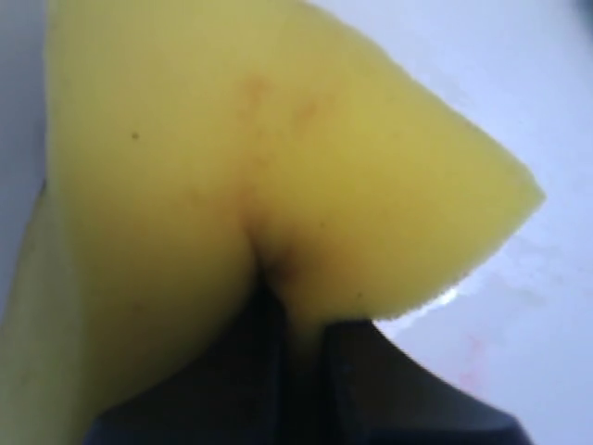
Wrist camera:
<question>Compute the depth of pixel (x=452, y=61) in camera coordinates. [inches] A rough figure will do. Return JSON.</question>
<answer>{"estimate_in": 6}</answer>
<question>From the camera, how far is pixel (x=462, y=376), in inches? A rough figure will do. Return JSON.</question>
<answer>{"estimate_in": 7}</answer>
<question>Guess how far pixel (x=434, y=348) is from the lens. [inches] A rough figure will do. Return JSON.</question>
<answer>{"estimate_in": 7}</answer>
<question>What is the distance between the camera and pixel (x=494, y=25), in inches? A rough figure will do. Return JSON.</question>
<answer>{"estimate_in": 6}</answer>
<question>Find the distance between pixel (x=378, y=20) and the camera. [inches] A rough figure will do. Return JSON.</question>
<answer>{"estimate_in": 6}</answer>
